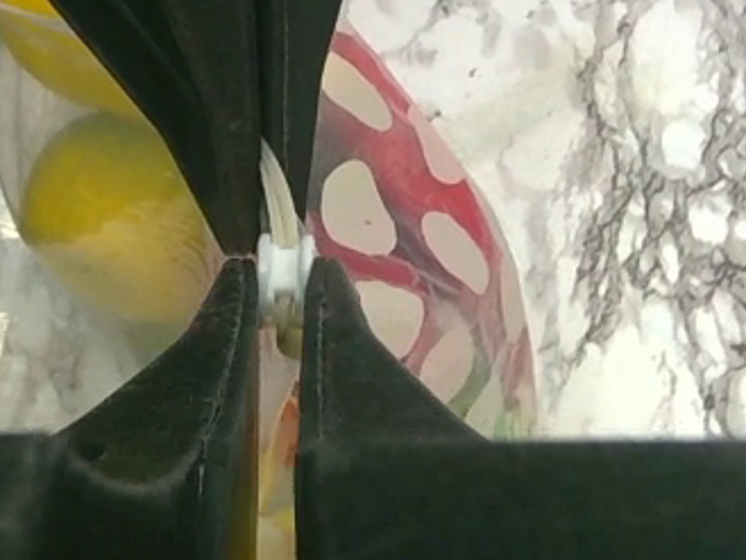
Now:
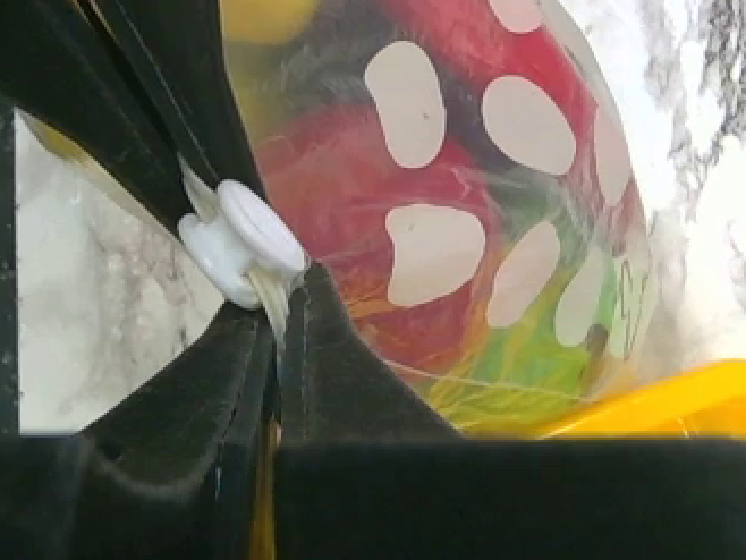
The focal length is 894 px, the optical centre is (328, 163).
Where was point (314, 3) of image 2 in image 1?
hidden
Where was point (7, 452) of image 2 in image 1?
on the gripper
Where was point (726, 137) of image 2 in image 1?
[589, 343]
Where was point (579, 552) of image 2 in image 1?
on the gripper
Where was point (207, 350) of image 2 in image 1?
on the gripper
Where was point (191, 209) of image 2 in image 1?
moved
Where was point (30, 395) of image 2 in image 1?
out of view
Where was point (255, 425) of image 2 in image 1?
on the gripper
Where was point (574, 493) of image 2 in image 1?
on the gripper
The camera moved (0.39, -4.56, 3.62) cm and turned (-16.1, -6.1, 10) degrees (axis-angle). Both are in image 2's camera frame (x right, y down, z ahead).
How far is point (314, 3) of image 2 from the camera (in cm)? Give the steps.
In image 1: hidden, so can't triangulate
Depth by eye ≈ 18.0 cm
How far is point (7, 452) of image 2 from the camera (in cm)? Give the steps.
In image 1: it moves with the camera, so can't triangulate
Depth by eye ≈ 3.4 cm
